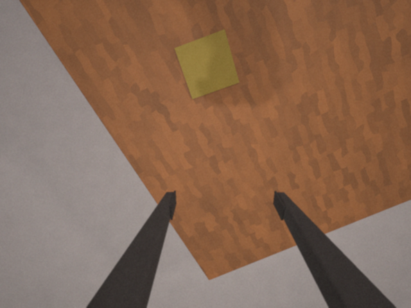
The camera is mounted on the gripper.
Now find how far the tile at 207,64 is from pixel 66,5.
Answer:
About 0.21 metres apart.
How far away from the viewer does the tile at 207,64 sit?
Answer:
Close to 0.33 metres.
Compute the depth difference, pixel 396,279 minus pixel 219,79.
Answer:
By about 1.23 metres.
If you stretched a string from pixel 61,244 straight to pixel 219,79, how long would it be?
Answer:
The distance is about 1.56 metres.
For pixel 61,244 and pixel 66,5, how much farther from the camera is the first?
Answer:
My estimate is 1.09 metres.
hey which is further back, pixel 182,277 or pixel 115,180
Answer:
Pixel 182,277.
